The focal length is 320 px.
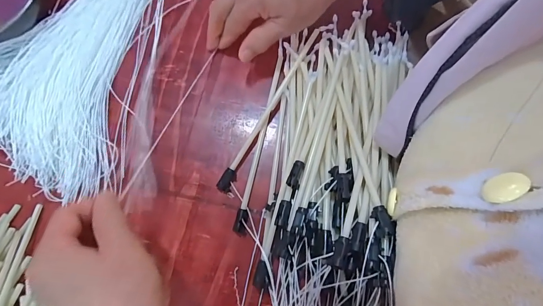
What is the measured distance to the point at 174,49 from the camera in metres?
0.375

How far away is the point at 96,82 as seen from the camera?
362 millimetres

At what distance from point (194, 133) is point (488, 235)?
27.7cm

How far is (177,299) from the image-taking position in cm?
31.8

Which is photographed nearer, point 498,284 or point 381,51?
point 498,284

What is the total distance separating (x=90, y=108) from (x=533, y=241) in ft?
1.287

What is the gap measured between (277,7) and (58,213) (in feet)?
0.819

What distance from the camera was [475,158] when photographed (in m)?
0.193

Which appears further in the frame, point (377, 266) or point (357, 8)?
point (357, 8)

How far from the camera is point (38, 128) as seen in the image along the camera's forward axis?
0.335 metres

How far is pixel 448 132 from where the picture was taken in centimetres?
21.0

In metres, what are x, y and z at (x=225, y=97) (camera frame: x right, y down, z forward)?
(-0.052, -0.064, 0.365)

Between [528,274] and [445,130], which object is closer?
[528,274]

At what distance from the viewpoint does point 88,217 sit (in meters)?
0.241

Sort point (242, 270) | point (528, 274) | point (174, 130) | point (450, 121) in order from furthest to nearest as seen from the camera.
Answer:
point (174, 130), point (242, 270), point (450, 121), point (528, 274)

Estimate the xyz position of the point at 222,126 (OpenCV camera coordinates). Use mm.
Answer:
(-54, -30, 354)

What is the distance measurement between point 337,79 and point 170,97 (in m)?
0.189

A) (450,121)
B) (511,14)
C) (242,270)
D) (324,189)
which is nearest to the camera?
(511,14)

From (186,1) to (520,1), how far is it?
1.108 feet

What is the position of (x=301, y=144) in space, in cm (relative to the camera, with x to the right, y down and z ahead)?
(3.0, -0.8, 31.7)

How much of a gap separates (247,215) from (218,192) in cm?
4.2

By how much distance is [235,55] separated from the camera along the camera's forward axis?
14.68 inches

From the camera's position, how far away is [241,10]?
30.8 cm
